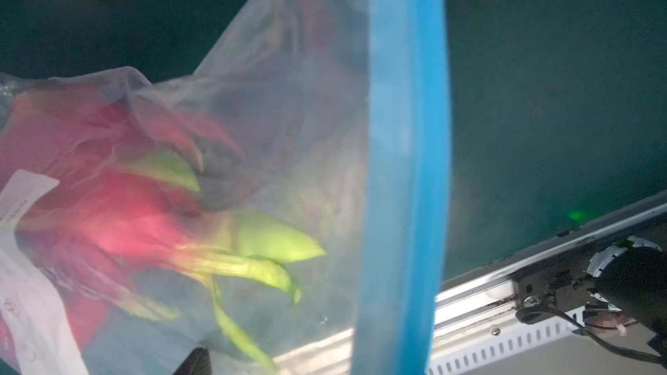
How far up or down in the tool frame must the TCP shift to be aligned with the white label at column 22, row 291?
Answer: down 3 centimetres
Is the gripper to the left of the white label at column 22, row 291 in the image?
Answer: no
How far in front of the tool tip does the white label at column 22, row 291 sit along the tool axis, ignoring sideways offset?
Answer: 5 centimetres
